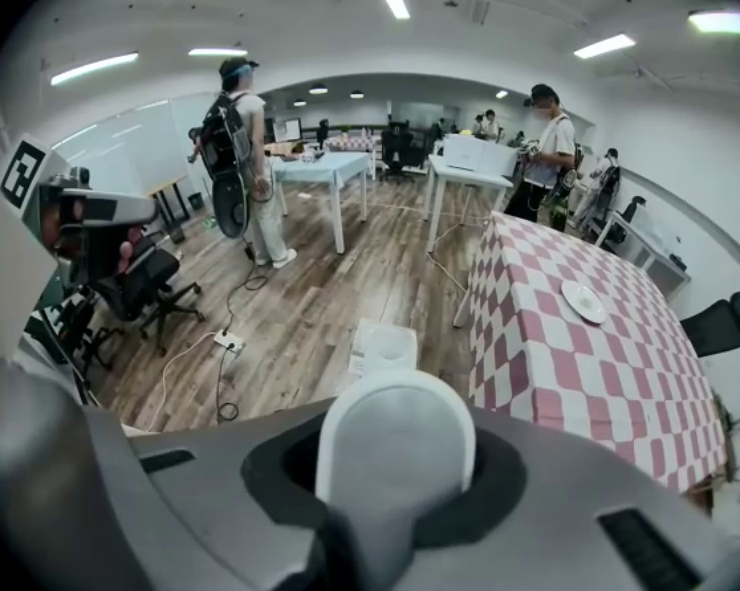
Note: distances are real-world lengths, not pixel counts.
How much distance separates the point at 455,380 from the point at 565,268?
76.8 cm

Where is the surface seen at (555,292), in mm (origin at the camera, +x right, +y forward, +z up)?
(472, 393, 11)

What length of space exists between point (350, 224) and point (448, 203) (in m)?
1.614

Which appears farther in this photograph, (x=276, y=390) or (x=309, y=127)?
(x=309, y=127)

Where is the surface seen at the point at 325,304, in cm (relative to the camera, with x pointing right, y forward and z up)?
(-31.0, 138.7, -6.0)

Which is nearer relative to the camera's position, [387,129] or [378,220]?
[378,220]

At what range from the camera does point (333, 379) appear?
39.94 inches

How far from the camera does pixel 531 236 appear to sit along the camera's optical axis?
1.941 ft

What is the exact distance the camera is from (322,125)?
10.709 ft

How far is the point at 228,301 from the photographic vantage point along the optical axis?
1.430m

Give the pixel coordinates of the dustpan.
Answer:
[383,351]

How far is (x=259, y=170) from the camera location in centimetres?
114.2

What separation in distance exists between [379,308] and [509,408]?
3.529 feet

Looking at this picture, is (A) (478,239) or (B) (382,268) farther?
(A) (478,239)

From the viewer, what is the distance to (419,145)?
3.605 m

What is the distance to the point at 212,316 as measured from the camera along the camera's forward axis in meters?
1.331

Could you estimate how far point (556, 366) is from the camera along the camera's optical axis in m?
0.263

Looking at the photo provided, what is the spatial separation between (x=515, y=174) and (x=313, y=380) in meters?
2.037
